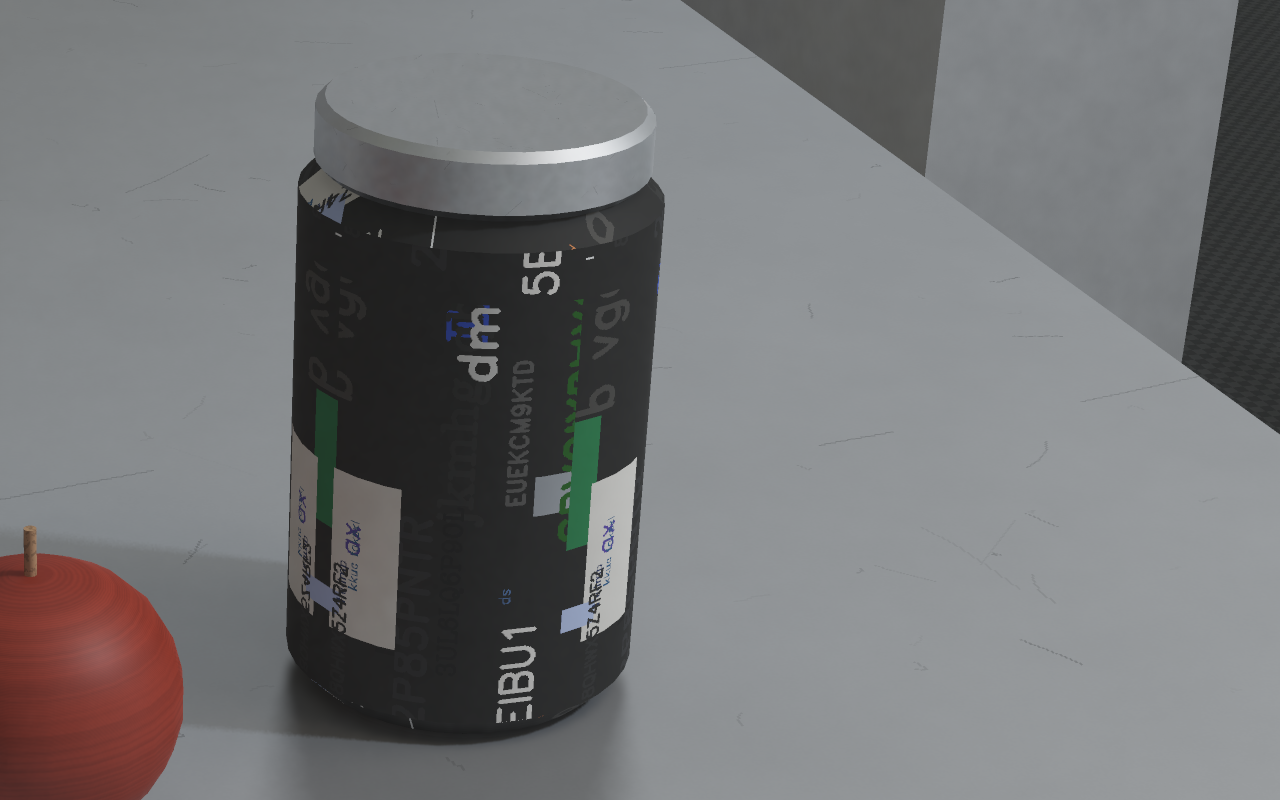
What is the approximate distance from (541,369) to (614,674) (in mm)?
87

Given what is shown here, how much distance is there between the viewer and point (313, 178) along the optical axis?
0.613 meters

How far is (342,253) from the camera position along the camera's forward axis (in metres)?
0.599

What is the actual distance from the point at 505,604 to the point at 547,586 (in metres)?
0.010

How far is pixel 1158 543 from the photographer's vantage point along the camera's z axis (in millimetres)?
755

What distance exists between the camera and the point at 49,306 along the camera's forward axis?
851 mm

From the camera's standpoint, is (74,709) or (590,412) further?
(590,412)

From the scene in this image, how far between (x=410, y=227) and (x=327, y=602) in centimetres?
9.3

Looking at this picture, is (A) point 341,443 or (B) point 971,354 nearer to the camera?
(A) point 341,443

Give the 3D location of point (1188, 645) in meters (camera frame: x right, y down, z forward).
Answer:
(0.134, 0.060, 0.703)

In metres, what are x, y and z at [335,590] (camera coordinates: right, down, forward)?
(-0.067, 0.042, 0.629)

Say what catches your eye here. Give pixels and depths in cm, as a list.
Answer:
- jar [471, 388]: 59.9 cm

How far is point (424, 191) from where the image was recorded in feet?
1.927

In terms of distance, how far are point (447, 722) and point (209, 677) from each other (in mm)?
61

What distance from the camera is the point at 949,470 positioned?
78.9 cm

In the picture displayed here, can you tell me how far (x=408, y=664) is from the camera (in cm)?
62.6

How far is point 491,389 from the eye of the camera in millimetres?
600

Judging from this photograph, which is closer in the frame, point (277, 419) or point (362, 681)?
point (362, 681)
